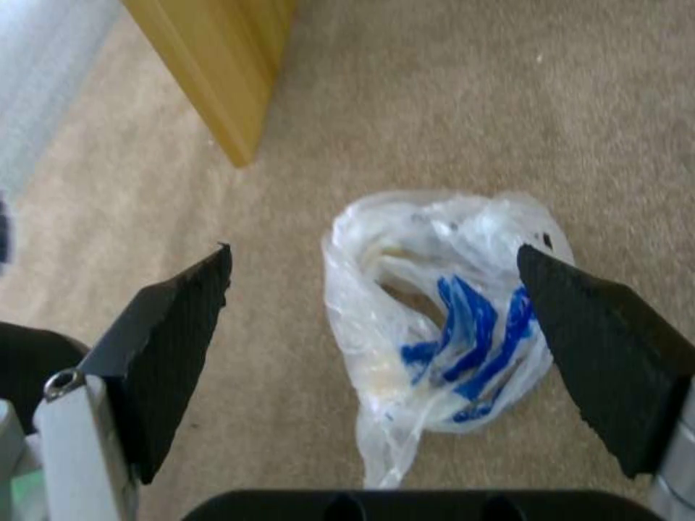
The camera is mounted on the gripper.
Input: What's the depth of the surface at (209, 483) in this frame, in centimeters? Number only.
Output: 28
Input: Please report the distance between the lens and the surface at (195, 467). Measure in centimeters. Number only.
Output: 29
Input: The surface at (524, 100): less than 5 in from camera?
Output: nope
